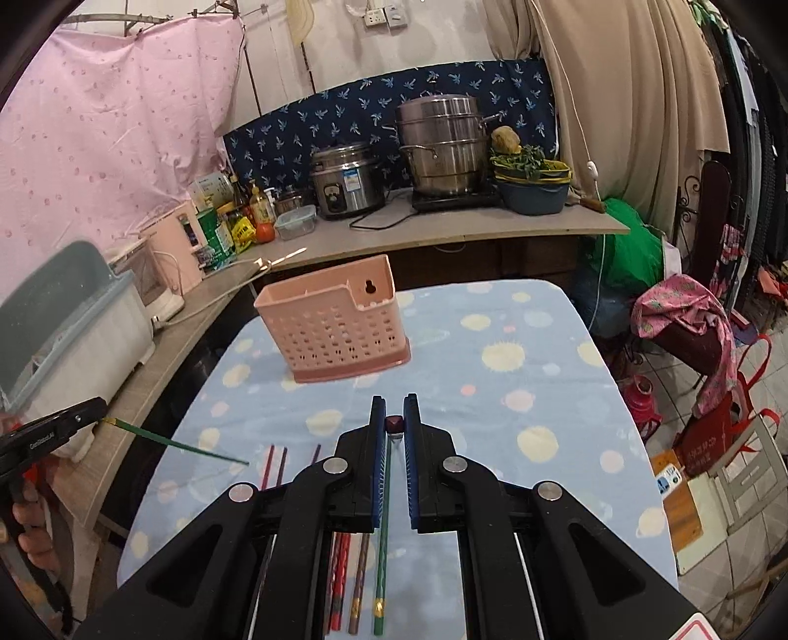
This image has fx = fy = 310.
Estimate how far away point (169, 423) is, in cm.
68.5
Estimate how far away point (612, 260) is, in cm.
78.0
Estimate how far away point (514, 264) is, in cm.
87.3
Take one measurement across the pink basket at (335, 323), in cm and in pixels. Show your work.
Real span ≈ 15.7 cm
Edges: (318, 271), (345, 377)
Apparent span = √((345 − 318)² + (377 − 271)²) = 109 px
